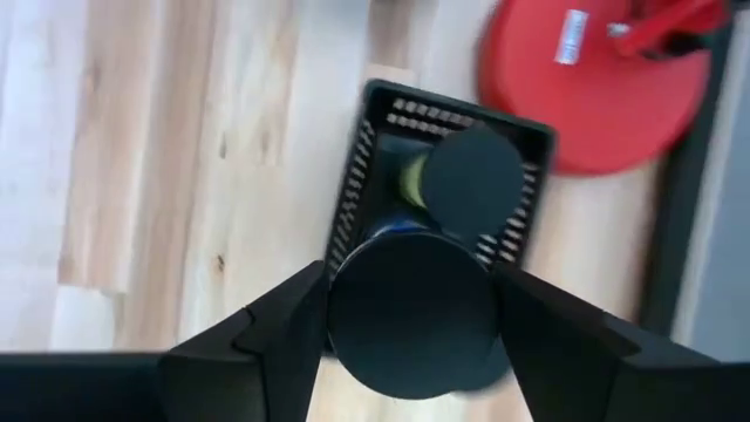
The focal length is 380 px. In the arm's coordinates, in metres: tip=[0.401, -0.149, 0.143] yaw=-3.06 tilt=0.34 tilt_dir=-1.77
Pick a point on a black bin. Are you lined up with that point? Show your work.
Black bin: pixel (350, 201)
Going straight down, the gripper lands at: (412, 278)
Gap right in the image: about -0.014 m
Gap up in the image: about 0.023 m
Image right, in the arm's axes = (cos(yaw), sin(yaw)) = (cos(-3.06), sin(-3.06)) = (-0.997, -0.082)
Image up, in the arm's axes = (-sin(yaw), cos(yaw)) = (0.082, -0.997)
Move = gap right * image right + gap up * image up = -0.014 * (-0.997, -0.082) + 0.023 * (0.082, -0.997) = (0.016, -0.022) m
Goal = tip + move = (0.401, -0.149) + (0.016, -0.022) = (0.417, -0.171) m
Length of the move = sqrt(0.016^2 + (-0.022)^2) = 0.027 m
Lined up (within 0.02 m)? 0.027 >= 0.02, so no
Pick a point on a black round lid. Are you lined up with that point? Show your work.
Black round lid: pixel (409, 315)
Going straight down, the gripper lands at: (412, 278)
Gap right in the image: about -0.004 m
Gap up in the image: about -0.007 m
Image right, in the arm's axes = (cos(yaw), sin(yaw)) = (cos(-3.06), sin(-3.06)) = (-0.997, -0.082)
Image up, in the arm's axes = (-sin(yaw), cos(yaw)) = (0.082, -0.997)
Move = gap right * image right + gap up * image up = -0.004 * (-0.997, -0.082) + (-0.007) * (0.082, -0.997) = (0.003, 0.007) m
Goal = tip + move = (0.401, -0.149) + (0.003, 0.007) = (0.404, -0.142) m
Length of the move = sqrt(0.003^2 + 0.007^2) = 0.008 m
Lined up (within 0.02 m)? 0.008 < 0.02, so yes
